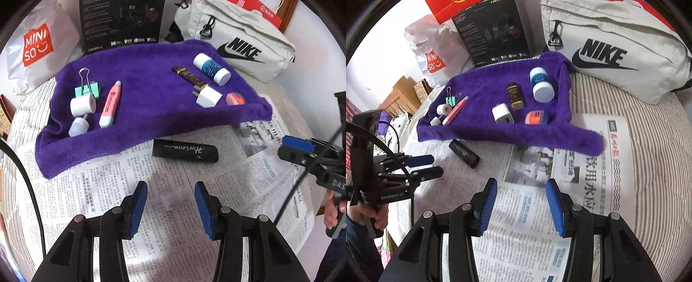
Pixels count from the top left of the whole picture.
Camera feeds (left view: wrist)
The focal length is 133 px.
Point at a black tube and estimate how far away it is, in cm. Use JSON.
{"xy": [185, 151], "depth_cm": 15.0}
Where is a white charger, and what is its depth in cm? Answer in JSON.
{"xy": [209, 97], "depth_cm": 17.1}
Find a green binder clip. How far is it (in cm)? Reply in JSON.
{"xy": [87, 89], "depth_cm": 15.9}
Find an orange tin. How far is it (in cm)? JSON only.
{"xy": [235, 99], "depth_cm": 18.9}
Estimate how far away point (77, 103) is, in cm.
13.6
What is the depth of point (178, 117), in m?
0.140
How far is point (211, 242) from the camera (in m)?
0.117
